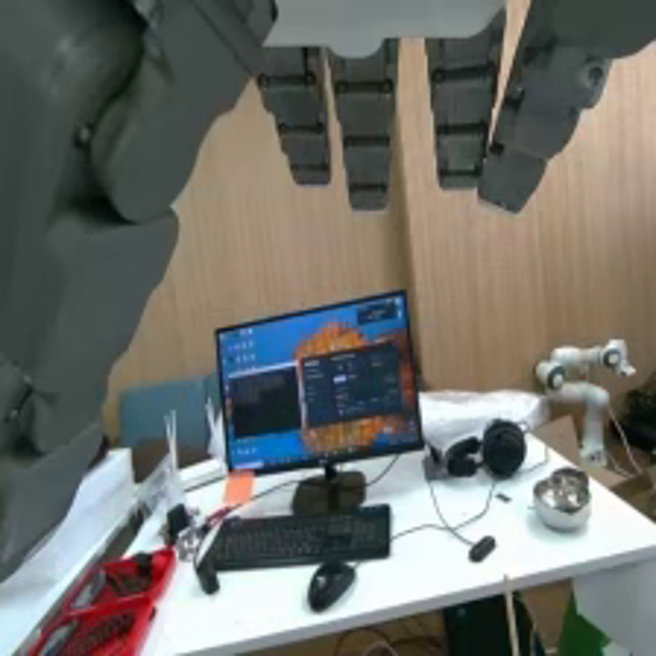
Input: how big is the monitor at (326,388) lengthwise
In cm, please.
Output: Best guess, 53.8 centimetres.
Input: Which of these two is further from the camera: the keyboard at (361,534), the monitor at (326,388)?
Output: My answer is the monitor.
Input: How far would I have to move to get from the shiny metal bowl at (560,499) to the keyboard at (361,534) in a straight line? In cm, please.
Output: It comes to 42.9 centimetres.
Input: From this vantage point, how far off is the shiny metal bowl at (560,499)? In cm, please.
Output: 83.5 centimetres or so.
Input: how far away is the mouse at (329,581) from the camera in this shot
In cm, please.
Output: 77.0 centimetres from the camera.
